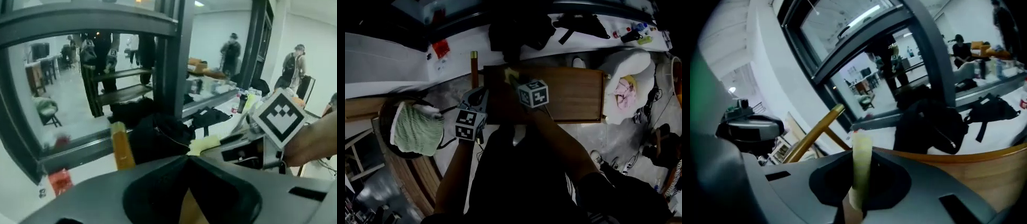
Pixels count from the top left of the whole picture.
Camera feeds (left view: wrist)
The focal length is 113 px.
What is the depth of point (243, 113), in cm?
117.1
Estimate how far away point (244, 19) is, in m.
1.469
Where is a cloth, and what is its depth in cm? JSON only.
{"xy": [201, 145], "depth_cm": 21.8}
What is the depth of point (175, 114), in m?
0.738
